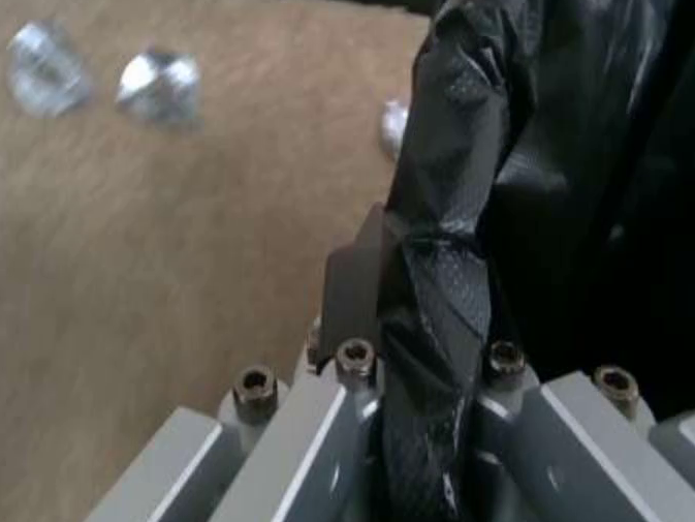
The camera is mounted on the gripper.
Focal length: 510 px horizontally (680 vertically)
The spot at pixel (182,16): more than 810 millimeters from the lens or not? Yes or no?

No.

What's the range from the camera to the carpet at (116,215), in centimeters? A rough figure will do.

Approximately 36 centimeters.

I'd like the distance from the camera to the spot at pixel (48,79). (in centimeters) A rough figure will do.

Approximately 36 centimeters.

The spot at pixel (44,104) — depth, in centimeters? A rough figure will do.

Approximately 36 centimeters.

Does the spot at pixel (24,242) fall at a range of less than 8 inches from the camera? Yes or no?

No.

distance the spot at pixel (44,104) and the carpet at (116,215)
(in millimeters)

Approximately 81 millimeters.

